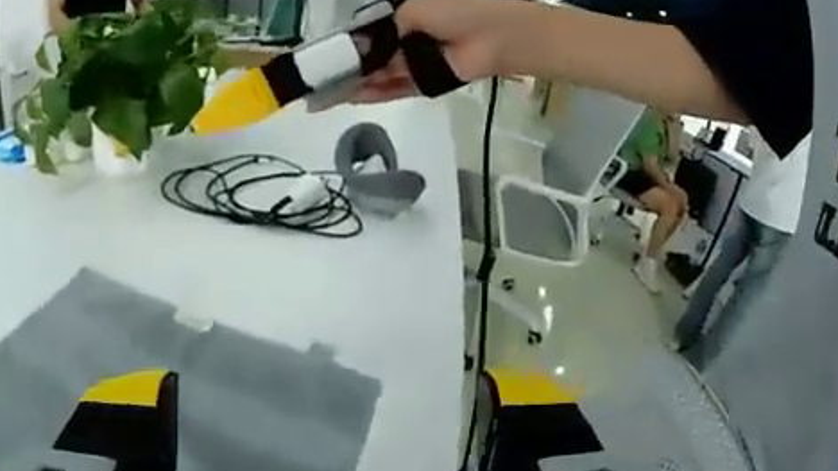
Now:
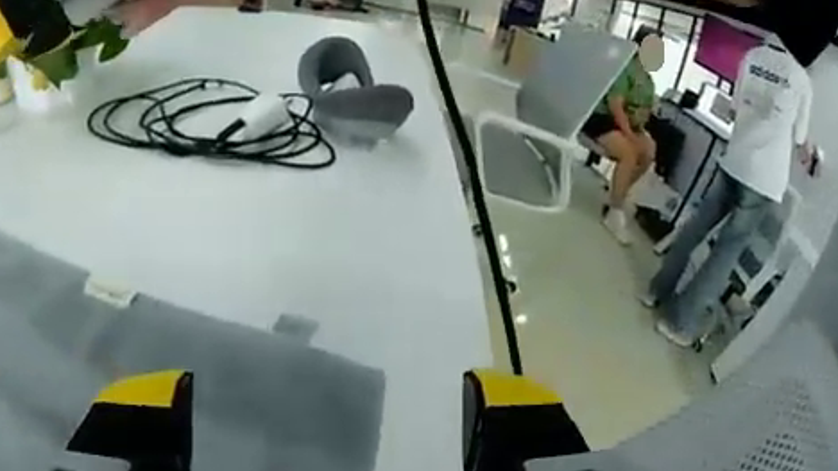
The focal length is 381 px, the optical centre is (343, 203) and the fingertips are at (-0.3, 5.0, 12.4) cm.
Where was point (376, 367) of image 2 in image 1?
[376, 378]
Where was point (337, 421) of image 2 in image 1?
[346, 410]
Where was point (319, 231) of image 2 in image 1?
[346, 285]
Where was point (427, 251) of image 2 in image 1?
[426, 300]
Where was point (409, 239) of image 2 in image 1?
[413, 291]
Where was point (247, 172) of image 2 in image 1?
[293, 239]
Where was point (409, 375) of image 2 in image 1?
[401, 383]
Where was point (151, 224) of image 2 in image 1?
[222, 275]
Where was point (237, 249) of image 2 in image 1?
[285, 296]
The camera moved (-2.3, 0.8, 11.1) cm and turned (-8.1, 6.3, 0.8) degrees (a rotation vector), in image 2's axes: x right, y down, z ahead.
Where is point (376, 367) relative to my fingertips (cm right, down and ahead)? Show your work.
In image 1: (376, 378)
Lens distortion: too large to triangulate
Estimated depth: about 20.8 cm
Right of the camera: about 1.9 cm
Down from the camera: about 9.6 cm
From the fingertips = (right, down, depth) - fingertips = (1.9, 9.6, 20.8) - (-0.3, 5.0, 12.4) = (2.2, 4.6, 8.4) cm
Between the fingers? no
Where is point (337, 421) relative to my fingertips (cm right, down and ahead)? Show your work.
In image 1: (346, 410)
Lens distortion: large, but it mostly cancels out here
With the camera's turn undone = (346, 410) rotated by (8.1, -6.3, -0.8) degrees = (307, 346)
Parallax in y = 346 - 421 = -75 px
Pixels from centre = 346 - 203 = 143 px
Depth = (focal length * move down - pixels from centre * move ahead) / parallax = (381 * 0.8 - 143 * 11.1) / (-75) = (304.8 - 1587.3) / (-75) = -1282.5 / (-75) = 17.1 cm
Right of the camera: about -0.3 cm
Down from the camera: about 11.1 cm
From the fingertips = (right, down, depth) - fingertips = (-0.3, 11.1, 17.1) - (-0.3, 5.0, 12.4) = (0.0, 6.1, 4.7) cm
Between the fingers? no
